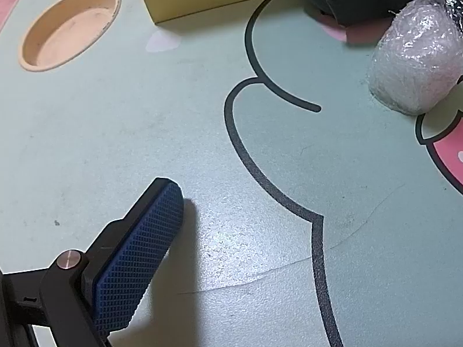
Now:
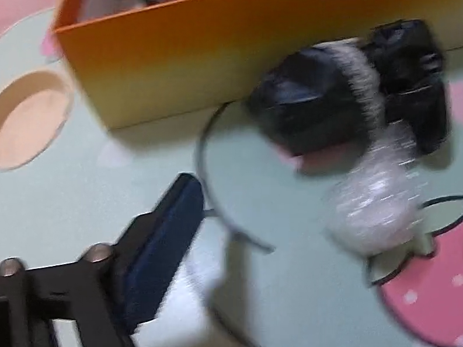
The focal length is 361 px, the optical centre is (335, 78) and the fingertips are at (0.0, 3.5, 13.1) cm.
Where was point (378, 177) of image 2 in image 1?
[425, 15]
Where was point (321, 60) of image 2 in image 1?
out of view
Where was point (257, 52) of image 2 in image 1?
out of view
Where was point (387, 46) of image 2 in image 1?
out of view
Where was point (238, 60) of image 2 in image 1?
out of view
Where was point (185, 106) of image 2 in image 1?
out of view
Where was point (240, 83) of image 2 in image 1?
out of view
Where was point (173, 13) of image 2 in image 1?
out of view
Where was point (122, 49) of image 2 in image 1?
out of view
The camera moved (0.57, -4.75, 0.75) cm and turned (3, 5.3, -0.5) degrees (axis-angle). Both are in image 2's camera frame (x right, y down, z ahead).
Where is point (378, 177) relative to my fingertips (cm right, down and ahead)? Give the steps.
Same point in image 1: (425, 15)
Lens distortion: small
Corrected for the turn = (425, 15) rotated by (-3, -5.3, 0.5) degrees = (390, 36)
Parallax in y = 36 - 177 = -141 px
Pixels from centre = 36 - 78 = -42 px
Depth = (focal length × move down - pixels from centre × move ahead) / parallax = (361 × (-4.75) - (-42) × 0.75) / (-141) = (-1714.75 - (-31.5)) / (-141) = -1683.25 / (-141) = 11.9 cm
Right of the camera ≈ 1.5 cm
Down from the camera ≈ 3.4 cm
Offset = (right, down, depth) - fingertips = (1.5, 3.4, 11.9) - (0.0, 3.5, 13.1) = (1.5, -0.1, -1.2) cm
Between the fingers? yes
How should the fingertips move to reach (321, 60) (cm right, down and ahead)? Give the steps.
Same point in image 1: out of view, so can't triangulate
Estimated depth ≈ 13.2 cm
Right of the camera = (x - centre x) × depth / focal length = (321 - 335) × 13.2 / 361 = -0.5 cm
Down from the camera = (y - centre y) × depth / focal length = (60 - 78) × 13.2 / 361 = -0.7 cm
Offset = (right, down, depth) - fingertips = (-0.5, -0.7, 13.2) - (0.0, 3.5, 13.1) = (-0.5, -4.2, 0.1) cm
Between the fingers? no
